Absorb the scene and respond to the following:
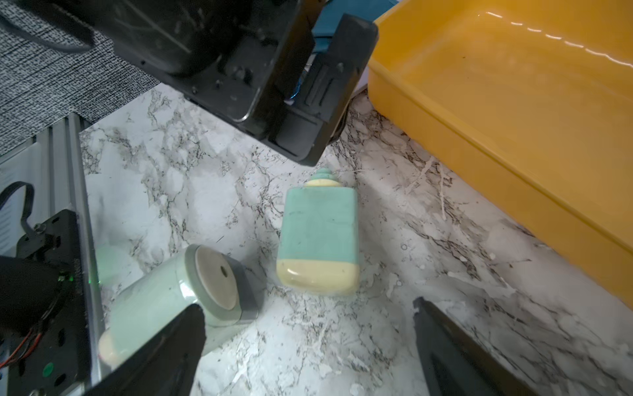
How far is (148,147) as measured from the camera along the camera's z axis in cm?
33.8

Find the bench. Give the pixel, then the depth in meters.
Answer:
(342,342), 0.186 meters

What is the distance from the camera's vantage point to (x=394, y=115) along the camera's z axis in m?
0.235

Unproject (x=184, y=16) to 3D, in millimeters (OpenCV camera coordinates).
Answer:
(-39, -52, 70)

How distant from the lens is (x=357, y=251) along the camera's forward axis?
135 mm

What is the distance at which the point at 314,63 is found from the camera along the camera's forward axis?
10.0 centimetres

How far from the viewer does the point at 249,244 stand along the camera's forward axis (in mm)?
239

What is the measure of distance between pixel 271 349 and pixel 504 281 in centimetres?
20.4

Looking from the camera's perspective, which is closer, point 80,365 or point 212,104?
point 212,104

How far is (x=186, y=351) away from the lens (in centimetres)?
8.3

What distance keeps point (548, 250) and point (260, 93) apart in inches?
10.08

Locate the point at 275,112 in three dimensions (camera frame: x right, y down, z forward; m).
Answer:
(-0.014, -0.032, 0.097)

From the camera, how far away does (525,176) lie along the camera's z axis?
15.1 cm

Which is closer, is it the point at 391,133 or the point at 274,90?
the point at 274,90

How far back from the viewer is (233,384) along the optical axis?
0.186 m

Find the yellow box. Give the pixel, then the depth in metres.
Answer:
(497, 86), 0.269 metres

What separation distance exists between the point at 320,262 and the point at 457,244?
5.74 inches

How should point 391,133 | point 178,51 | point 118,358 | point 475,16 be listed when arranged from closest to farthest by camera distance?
point 178,51, point 118,358, point 391,133, point 475,16

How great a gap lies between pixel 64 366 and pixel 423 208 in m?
0.370
